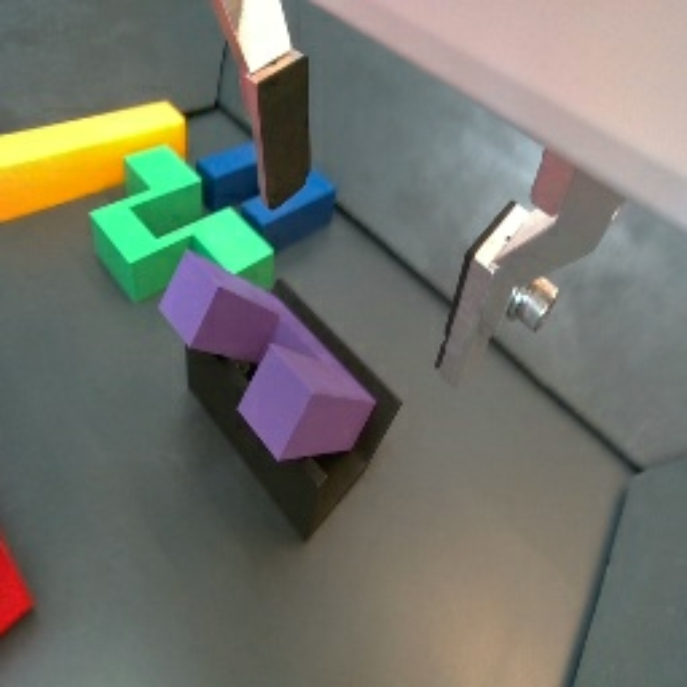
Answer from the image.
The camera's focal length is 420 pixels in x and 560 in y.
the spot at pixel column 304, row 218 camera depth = 414 mm.
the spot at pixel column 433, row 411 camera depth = 332 mm.
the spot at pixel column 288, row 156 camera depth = 138 mm.
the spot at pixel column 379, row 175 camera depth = 451 mm.
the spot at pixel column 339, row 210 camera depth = 470 mm.
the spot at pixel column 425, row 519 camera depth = 278 mm.
